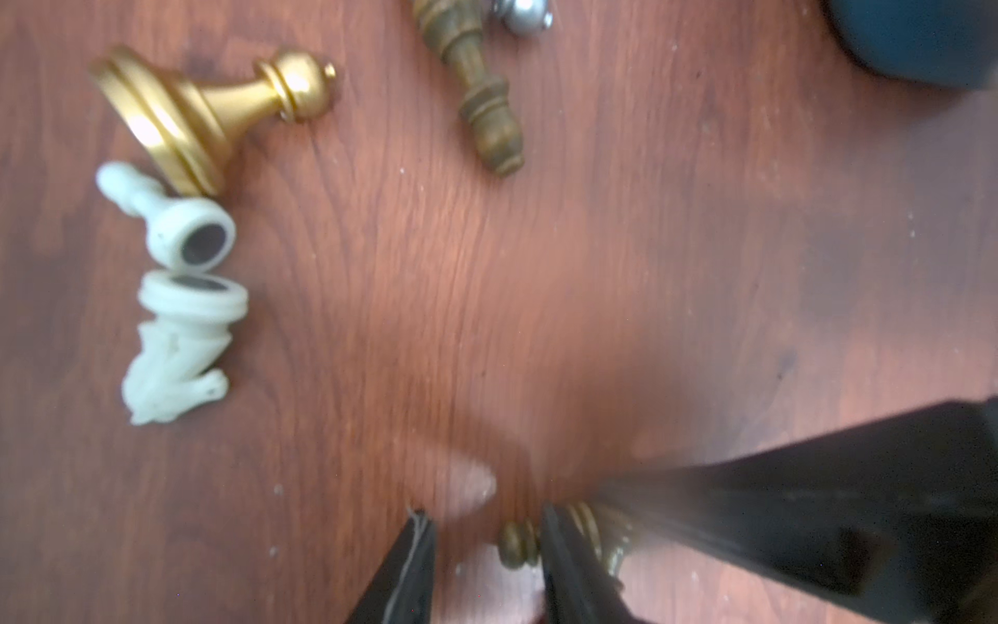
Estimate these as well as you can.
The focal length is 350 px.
To narrow the gap between the silver pawn at (535, 22) and the white pawn at (188, 226) by nudging only the white pawn at (188, 226), which side of the white pawn at (188, 226) do you touch, left or right, in the camera's view? left
In which direction, rightward or leftward from the camera, would a sideways sweep of the silver pawn at (535, 22) bring it into contact with the white pawn at (188, 226)? leftward
Rotate this image 180 degrees: would the white pawn at (188, 226) then appear higher than the silver pawn at (535, 22)? yes
